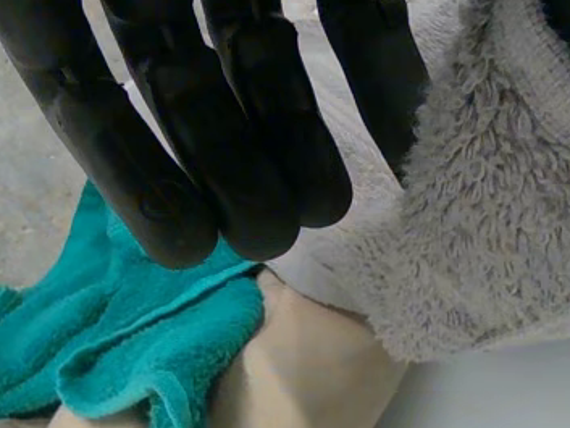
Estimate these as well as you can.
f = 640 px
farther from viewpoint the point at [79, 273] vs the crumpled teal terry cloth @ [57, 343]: The point at [79, 273]
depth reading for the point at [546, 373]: 177 millimeters
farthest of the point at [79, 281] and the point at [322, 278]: The point at [79, 281]
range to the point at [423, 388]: 198 millimeters
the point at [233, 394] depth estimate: 215 millimeters
